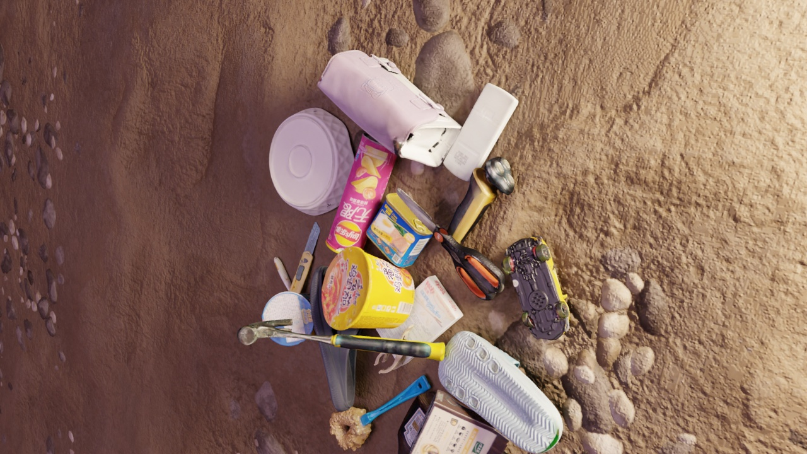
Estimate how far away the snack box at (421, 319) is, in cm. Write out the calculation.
Opposite edges: (379, 371), (456, 304)
Physical size across the view ~ 17.6 cm
Size in the image = sqrt((456 - 379)**2 + (371 - 304)**2) = 102 px
Focal length ~ 580 px
Distance from the camera = focal length * physical size / size in the image = 580 * 17.6 / 102 = 100.1 cm
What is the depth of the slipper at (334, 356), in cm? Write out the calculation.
Opposite edges: (317, 268), (351, 406)
Physical size across the view ~ 26.1 cm
Size in the image = sqrt((351 - 317)**2 + (406 - 268)**2) = 142 px
Distance from the camera = focal length * physical size / size in the image = 580 * 26.1 / 142 = 106.6 cm
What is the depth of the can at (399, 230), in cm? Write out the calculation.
Opposite edges: (378, 210), (419, 255)
Physical size across the view ~ 10.2 cm
Size in the image = sqrt((419 - 378)**2 + (255 - 210)**2) = 61 px
Distance from the camera = focal length * physical size / size in the image = 580 * 10.2 / 61 = 97.0 cm
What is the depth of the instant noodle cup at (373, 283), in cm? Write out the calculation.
Opposite edges: (321, 289), (414, 289)
Physical size across the view ~ 15.7 cm
Size in the image = 414 - 321 = 93 px
Distance from the camera = focal length * physical size / size in the image = 580 * 15.7 / 93 = 97.9 cm
